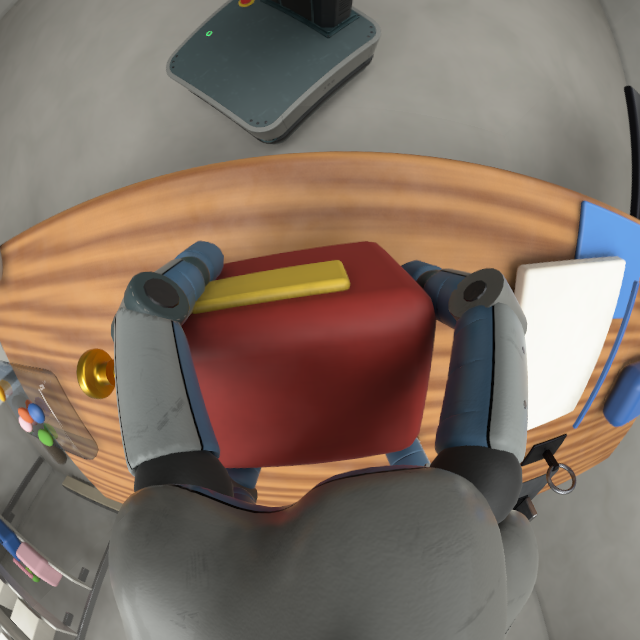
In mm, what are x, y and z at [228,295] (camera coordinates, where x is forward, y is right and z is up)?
(93, -33, 9)

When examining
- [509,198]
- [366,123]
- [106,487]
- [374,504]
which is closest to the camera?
[374,504]

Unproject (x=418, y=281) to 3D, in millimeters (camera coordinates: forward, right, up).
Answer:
(110, 42, 16)

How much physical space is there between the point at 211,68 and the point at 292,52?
0.227 metres

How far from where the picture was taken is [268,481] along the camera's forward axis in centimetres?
40.2

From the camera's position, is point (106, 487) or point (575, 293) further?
point (106, 487)

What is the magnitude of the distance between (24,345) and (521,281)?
77.4 centimetres

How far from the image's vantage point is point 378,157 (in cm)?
20.2

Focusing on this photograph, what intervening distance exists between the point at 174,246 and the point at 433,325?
24.5 centimetres

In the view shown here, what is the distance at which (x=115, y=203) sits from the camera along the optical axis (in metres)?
0.212

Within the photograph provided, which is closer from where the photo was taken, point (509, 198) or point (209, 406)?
point (209, 406)

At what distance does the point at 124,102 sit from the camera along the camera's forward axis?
0.662m

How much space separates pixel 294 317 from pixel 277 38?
33.31 inches

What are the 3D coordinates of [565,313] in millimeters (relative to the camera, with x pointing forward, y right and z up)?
(225, 284, 8)

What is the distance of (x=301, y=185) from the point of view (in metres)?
0.213

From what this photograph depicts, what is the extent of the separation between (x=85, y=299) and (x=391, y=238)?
0.369 meters

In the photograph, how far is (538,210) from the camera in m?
0.210

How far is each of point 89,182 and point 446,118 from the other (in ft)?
4.934

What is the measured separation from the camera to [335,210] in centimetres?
22.3

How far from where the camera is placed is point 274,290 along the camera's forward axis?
3.63 inches

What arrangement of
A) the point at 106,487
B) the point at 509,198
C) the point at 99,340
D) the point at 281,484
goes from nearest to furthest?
the point at 509,198 → the point at 99,340 → the point at 281,484 → the point at 106,487

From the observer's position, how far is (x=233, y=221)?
0.227 m

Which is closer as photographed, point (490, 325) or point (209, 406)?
point (490, 325)
